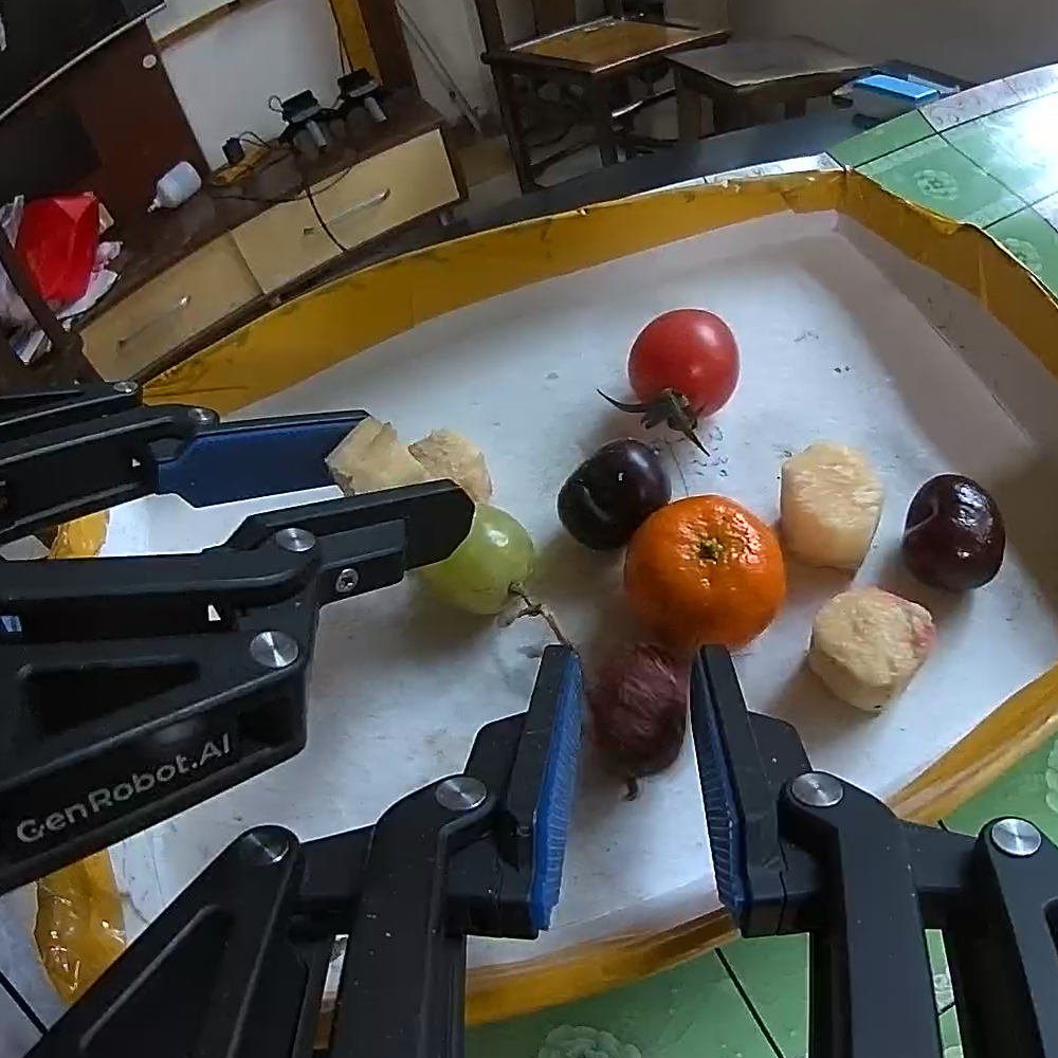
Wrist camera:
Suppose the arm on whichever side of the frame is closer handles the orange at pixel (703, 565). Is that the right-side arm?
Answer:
yes
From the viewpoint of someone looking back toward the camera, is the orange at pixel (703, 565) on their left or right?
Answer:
left
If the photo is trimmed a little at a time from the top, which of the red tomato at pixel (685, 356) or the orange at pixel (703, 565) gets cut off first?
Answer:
the red tomato
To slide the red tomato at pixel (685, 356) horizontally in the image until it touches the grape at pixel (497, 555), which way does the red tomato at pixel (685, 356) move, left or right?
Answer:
left
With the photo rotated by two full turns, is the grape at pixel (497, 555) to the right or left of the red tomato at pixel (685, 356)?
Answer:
left
